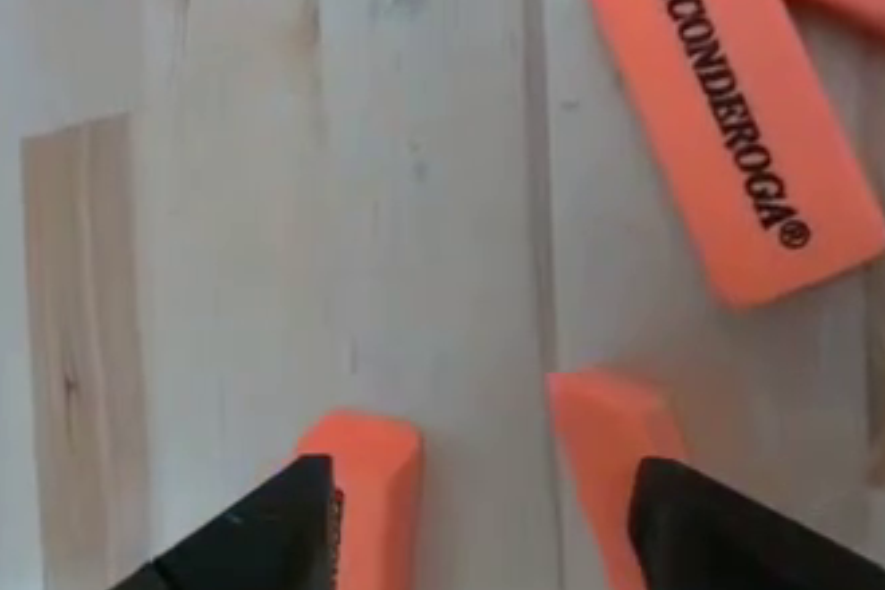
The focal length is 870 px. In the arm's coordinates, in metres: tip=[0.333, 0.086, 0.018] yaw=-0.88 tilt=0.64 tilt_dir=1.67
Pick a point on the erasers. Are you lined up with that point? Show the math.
Erasers: at (736, 87)
Going straight down, the gripper lands at: (559, 462)
Error right in the picture ≈ 0.025 m
Error up in the picture ≈ 0.052 m
Picture right, in the arm's axes = (cos(yaw), sin(yaw)) = (cos(-0.88), sin(-0.88)) = (0.637, -0.771)
Picture up, in the arm's axes = (-sin(yaw), cos(yaw)) = (0.771, 0.637)
Move = error right × picture right + error up × picture up = 0.025 × (0.637, -0.771) + 0.052 × (0.771, 0.637) = (0.056, 0.014) m
Target = tip + move = (0.333, 0.086) + (0.056, 0.014) = (0.389, 0.100) m
Length of the move = √(0.056² + 0.014²) = 0.058 m
Lined up (within 0.02 m)? 0.058 ≥ 0.02, so no
